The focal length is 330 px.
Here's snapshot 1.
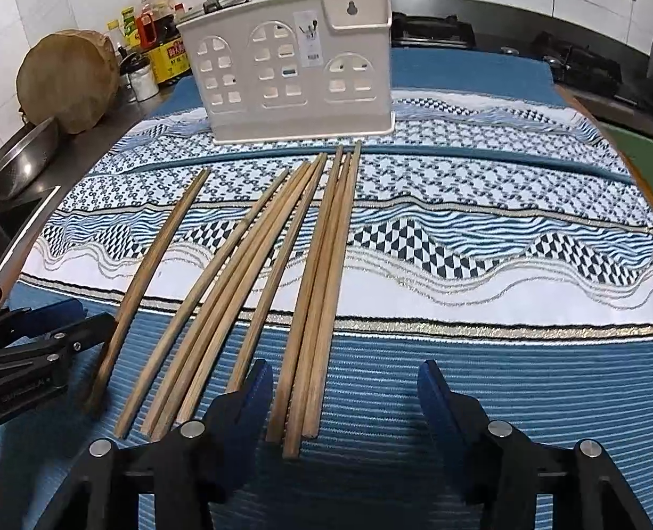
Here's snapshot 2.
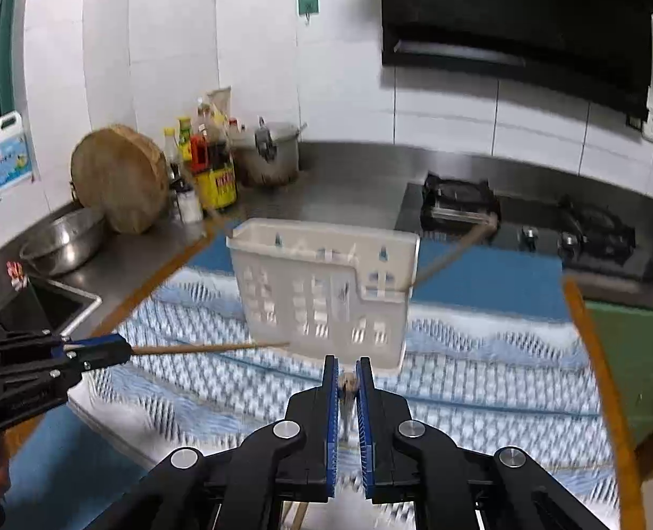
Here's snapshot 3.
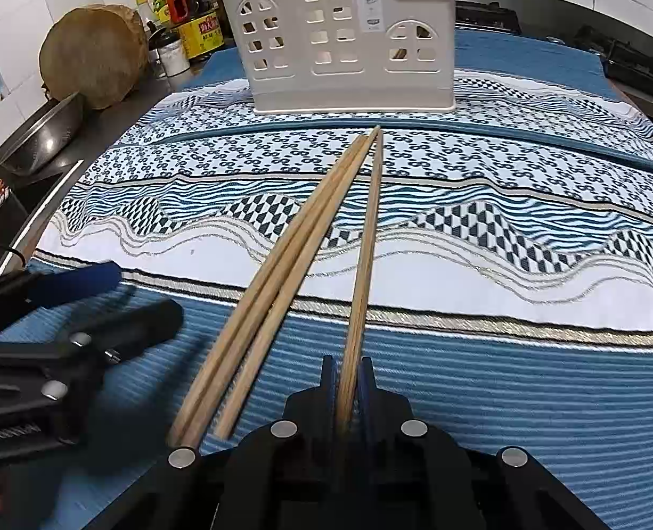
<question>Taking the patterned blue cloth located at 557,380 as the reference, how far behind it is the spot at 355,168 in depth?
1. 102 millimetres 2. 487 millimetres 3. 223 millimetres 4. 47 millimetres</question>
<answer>1</answer>
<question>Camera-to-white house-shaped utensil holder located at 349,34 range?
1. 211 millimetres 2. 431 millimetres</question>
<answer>1</answer>
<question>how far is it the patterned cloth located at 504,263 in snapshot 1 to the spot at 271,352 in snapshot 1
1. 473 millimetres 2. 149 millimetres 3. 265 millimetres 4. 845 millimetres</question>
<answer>2</answer>
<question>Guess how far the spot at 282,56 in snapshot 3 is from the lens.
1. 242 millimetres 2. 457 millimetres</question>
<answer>1</answer>
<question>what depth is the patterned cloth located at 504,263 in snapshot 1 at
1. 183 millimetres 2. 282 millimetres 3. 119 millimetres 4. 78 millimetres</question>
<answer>1</answer>
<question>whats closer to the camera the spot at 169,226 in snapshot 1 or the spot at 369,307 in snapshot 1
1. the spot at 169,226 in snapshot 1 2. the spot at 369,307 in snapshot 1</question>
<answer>2</answer>
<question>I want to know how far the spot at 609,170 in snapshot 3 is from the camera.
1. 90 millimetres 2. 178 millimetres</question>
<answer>2</answer>
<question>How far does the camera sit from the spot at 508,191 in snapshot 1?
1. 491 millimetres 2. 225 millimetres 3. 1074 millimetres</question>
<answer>2</answer>
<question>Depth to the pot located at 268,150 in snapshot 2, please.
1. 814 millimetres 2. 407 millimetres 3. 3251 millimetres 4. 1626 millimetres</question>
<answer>1</answer>
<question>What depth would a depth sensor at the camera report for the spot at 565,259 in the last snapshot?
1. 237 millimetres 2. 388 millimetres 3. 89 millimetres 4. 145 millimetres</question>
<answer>4</answer>
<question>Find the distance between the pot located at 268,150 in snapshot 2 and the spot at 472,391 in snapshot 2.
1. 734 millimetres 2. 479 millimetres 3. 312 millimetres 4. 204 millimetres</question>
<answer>1</answer>
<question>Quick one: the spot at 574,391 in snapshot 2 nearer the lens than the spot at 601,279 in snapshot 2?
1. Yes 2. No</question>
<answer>1</answer>
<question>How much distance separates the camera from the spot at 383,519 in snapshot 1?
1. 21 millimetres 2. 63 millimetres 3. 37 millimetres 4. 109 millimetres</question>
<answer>4</answer>
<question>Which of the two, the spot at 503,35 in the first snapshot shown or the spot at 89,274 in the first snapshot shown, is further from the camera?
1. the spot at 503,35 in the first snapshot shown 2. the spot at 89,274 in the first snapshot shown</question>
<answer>1</answer>
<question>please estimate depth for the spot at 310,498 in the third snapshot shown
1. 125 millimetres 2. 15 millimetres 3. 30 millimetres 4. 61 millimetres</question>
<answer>4</answer>
